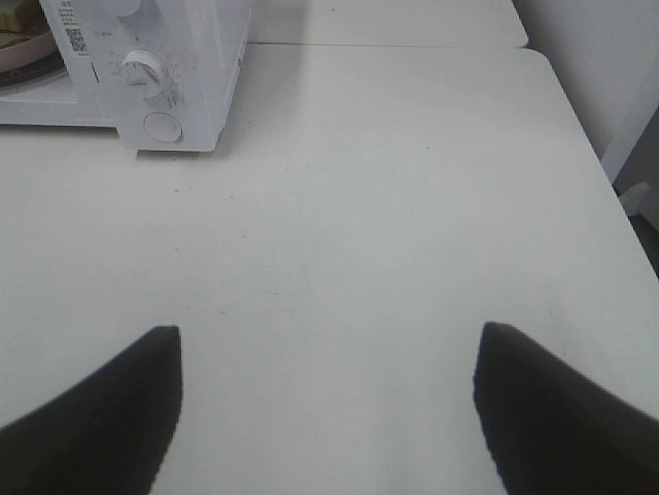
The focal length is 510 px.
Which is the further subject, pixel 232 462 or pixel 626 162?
pixel 626 162

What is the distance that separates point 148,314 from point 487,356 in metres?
0.345

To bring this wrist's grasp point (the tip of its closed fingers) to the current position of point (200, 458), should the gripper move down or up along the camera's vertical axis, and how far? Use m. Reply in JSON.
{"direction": "down", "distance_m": 0.119}

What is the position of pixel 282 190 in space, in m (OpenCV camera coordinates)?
(-0.046, -0.036, 0.504)

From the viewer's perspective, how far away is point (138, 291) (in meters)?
0.423

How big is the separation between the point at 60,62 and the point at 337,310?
415 millimetres

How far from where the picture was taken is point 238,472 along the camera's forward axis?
32.9 cm

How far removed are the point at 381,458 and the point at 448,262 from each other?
0.577ft

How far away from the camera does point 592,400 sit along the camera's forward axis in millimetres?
84

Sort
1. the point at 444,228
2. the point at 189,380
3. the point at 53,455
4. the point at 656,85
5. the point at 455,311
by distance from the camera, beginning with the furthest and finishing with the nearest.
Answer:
the point at 656,85 > the point at 444,228 > the point at 455,311 > the point at 189,380 > the point at 53,455

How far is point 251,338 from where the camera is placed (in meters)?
0.393

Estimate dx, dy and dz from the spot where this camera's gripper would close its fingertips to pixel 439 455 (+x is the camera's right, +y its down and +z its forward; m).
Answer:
(0.071, 0.116, 0.215)

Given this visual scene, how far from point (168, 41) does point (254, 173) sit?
0.147 meters

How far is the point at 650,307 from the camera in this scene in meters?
0.418

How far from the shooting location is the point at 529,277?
0.435m

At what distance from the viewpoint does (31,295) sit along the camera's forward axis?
42.1 centimetres

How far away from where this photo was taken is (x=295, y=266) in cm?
43.9

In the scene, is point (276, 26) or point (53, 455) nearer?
point (53, 455)

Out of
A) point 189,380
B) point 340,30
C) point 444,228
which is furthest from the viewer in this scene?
point 340,30

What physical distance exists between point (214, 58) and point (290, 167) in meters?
0.127

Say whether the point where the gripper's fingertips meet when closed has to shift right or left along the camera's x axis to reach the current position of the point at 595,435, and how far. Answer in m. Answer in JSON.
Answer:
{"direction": "right", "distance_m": 0.038}

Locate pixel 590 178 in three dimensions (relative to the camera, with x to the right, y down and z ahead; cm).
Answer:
(26.3, -4.9, 52.2)

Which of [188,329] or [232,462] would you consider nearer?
[232,462]

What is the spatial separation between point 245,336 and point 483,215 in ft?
0.809

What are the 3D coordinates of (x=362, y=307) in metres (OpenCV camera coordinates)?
(0.027, 0.064, 0.411)

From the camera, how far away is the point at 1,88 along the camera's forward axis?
1.764 feet

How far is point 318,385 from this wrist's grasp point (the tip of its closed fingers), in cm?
26.0
